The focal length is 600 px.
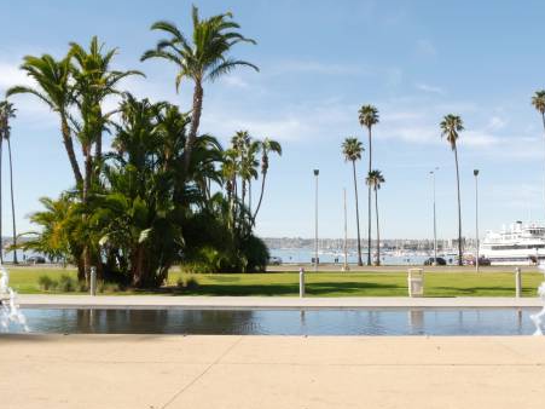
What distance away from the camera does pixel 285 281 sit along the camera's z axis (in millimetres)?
34285

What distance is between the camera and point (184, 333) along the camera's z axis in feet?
44.3

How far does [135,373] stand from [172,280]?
26.5m

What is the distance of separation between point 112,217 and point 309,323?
516 inches

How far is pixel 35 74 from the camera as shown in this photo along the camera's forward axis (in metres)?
26.8

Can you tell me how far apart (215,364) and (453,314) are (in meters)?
9.67

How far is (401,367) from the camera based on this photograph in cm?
897

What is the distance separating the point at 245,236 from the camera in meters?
50.7

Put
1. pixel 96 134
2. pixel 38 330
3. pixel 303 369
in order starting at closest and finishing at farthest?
pixel 303 369 → pixel 38 330 → pixel 96 134

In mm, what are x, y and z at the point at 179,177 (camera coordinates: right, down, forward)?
(-4195, -1228, 27165)

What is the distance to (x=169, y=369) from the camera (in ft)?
29.4

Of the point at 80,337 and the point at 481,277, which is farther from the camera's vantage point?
the point at 481,277

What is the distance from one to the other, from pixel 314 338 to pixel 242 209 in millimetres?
39336

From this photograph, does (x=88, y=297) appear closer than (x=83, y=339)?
No

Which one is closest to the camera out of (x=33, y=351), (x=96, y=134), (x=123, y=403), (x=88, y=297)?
(x=123, y=403)

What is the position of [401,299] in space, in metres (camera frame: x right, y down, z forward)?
(4.41, 3.24, 20.13)

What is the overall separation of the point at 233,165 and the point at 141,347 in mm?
48569

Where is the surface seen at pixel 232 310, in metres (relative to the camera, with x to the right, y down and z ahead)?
(-1.20, 3.20, 18.08)

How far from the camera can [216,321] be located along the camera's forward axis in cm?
1571

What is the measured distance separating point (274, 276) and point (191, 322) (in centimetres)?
2593

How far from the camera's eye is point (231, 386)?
7.81m

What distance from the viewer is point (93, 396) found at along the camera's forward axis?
731 cm

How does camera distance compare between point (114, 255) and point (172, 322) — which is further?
point (114, 255)
